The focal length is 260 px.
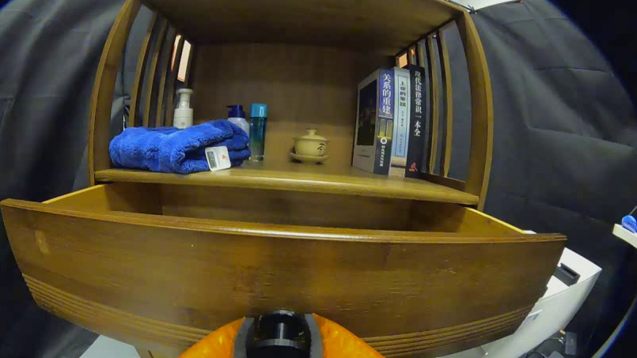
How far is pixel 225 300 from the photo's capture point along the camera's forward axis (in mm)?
148

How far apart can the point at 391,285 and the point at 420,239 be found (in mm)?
42

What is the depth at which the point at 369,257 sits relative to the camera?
0.156 metres

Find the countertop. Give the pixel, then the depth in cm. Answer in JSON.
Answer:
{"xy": [312, 182], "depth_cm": 30.2}

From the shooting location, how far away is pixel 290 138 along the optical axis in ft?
2.146

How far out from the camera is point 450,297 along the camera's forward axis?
0.165m

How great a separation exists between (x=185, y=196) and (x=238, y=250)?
12.77 inches

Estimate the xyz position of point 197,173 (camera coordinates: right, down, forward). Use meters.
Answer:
(-0.145, -0.011, 0.291)

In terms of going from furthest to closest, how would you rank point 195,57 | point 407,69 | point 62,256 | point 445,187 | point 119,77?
point 119,77 > point 195,57 > point 407,69 > point 445,187 > point 62,256

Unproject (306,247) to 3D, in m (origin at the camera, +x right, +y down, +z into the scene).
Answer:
(-0.007, 0.047, 0.151)

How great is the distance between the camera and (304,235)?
151 millimetres

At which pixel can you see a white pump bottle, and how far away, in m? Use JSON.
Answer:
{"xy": [183, 108], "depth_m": 0.512}

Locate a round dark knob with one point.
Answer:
(279,341)

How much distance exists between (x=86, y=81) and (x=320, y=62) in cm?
92.4

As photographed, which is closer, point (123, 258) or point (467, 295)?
point (123, 258)

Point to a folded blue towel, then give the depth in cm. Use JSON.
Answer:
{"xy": [179, 145], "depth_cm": 25.9}

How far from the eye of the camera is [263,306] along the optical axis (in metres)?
0.151

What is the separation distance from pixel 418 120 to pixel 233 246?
1.523ft

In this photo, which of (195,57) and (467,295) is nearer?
(467,295)

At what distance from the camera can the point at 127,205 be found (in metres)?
0.306

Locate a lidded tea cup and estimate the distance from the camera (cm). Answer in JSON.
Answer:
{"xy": [309, 145], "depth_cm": 57.1}

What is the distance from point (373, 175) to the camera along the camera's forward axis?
467 millimetres

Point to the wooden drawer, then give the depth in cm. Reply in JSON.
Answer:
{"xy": [273, 276], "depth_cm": 15.0}
